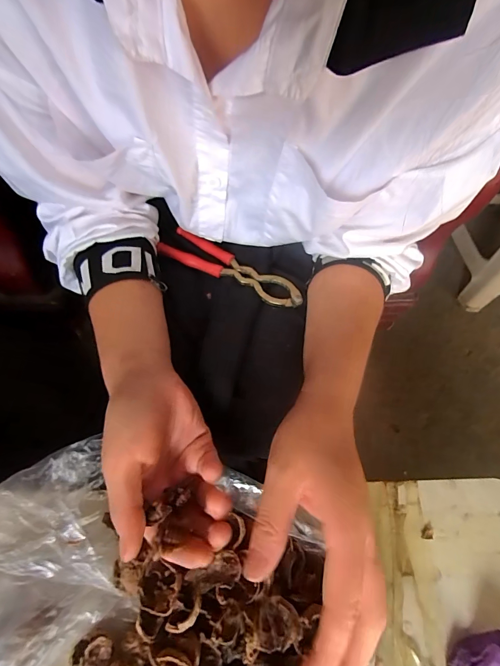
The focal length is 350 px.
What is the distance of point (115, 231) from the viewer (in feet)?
1.111

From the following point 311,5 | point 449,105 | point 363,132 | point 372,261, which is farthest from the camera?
point 372,261

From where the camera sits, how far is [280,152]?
0.908ft

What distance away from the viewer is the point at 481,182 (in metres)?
0.269

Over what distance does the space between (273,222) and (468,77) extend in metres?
0.180

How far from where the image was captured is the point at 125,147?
0.251m

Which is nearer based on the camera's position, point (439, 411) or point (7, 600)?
point (7, 600)

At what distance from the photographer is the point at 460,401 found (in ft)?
2.834

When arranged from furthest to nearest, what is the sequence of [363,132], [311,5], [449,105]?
1. [363,132]
2. [449,105]
3. [311,5]

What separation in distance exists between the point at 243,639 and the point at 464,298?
3.424 feet

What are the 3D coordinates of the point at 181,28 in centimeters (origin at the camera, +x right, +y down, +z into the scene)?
(-3.8, -16.6, 19.0)

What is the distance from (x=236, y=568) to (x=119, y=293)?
0.787 ft

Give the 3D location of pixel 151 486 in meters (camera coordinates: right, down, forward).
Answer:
(-0.070, 0.109, 0.247)

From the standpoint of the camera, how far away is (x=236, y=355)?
0.321 m

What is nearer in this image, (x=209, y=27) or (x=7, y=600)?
(x=209, y=27)

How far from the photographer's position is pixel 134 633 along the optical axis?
255mm

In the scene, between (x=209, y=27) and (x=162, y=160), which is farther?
(x=162, y=160)

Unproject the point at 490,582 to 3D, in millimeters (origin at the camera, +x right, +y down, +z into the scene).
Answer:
(211, 218, 305)

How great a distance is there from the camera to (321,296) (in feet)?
1.085

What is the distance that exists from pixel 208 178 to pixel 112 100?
101mm

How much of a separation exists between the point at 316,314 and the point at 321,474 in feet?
0.504

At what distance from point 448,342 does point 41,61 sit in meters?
1.009

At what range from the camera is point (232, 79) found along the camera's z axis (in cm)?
21.1
